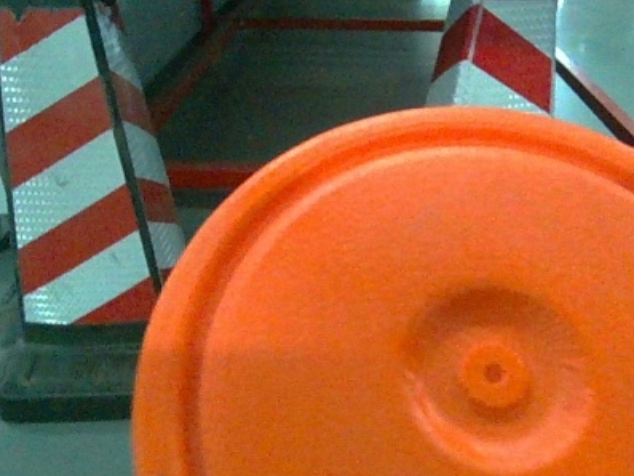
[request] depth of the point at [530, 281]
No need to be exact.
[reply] 7 centimeters
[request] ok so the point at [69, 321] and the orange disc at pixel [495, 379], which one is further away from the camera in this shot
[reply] the point at [69, 321]
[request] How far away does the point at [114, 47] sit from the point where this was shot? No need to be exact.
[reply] 77 centimeters
